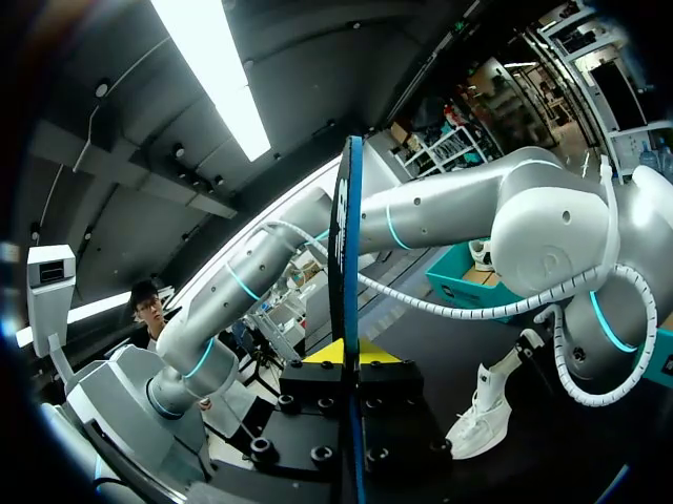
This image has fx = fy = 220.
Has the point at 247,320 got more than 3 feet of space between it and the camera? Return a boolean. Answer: True
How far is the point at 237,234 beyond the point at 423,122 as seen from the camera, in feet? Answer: Approximately 5.3 feet
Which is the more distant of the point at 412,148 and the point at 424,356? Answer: The point at 412,148
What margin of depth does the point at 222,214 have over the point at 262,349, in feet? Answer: Approximately 5.8 feet
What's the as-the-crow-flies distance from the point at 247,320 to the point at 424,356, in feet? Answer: Approximately 6.1 feet
